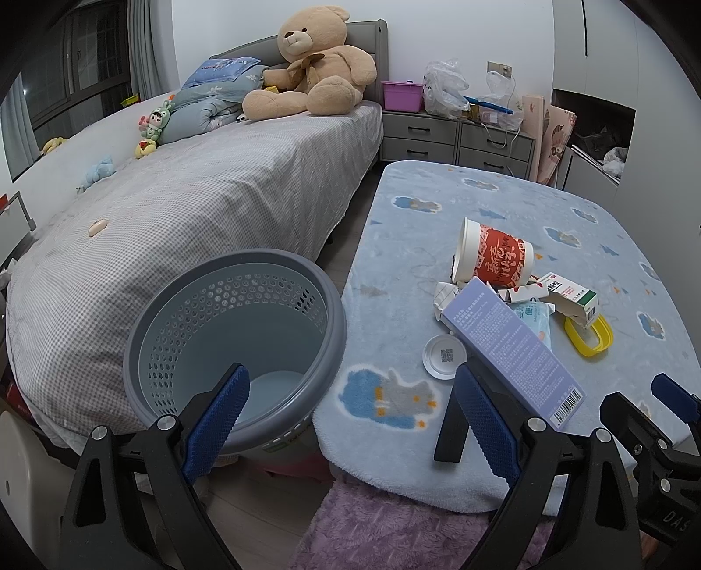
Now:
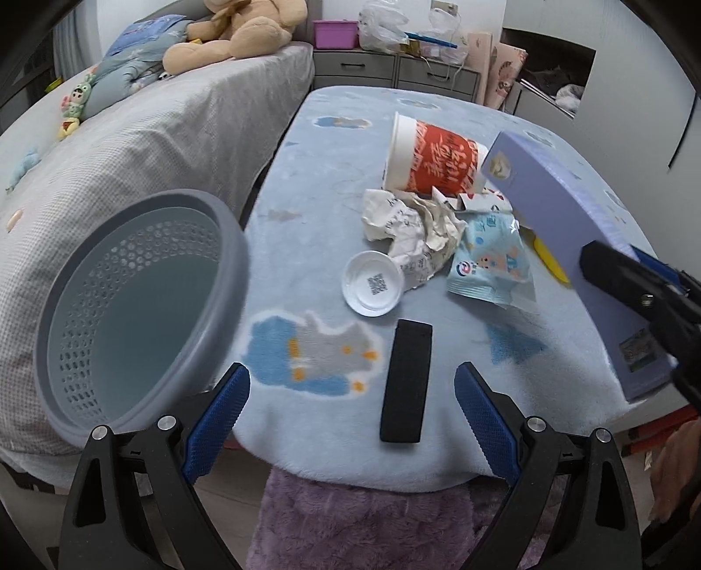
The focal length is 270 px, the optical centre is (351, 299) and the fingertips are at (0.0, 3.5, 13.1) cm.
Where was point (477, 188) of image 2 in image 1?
[523, 280]
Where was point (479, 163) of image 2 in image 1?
[525, 260]
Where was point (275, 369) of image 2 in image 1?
[364, 407]
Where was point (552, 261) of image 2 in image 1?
[577, 339]
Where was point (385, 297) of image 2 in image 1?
[452, 366]
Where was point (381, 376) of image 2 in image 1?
[438, 419]
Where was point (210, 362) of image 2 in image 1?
[315, 397]
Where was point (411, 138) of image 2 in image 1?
[476, 242]
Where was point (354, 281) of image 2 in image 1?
[431, 353]
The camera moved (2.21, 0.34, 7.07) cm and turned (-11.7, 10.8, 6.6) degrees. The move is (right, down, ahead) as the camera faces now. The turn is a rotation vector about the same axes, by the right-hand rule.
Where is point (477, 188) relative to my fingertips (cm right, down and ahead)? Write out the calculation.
In image 1: (523, 280)
Lens distortion: too large to triangulate
Depth by eye ~ 18.6 cm
Right of the camera ~ 10.1 cm
Down from the camera ~ -8.9 cm
From the fingertips = (right, down, depth) - fingertips = (10.1, -8.9, 18.6) - (0.0, 3.5, 13.1) = (10.1, -12.4, 5.5) cm
Would closing now pinch that exact spot? no
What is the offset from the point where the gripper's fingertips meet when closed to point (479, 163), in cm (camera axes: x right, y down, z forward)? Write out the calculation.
In image 1: (525, 260)
Lens distortion: too large to triangulate
Depth by eye ~ 17.4 cm
Right of the camera ~ 9.9 cm
Down from the camera ~ -10.6 cm
From the fingertips = (right, down, depth) - fingertips = (9.9, -10.6, 17.4) - (0.0, 3.5, 13.1) = (9.9, -14.1, 4.3) cm
Would closing now pinch that exact spot? no
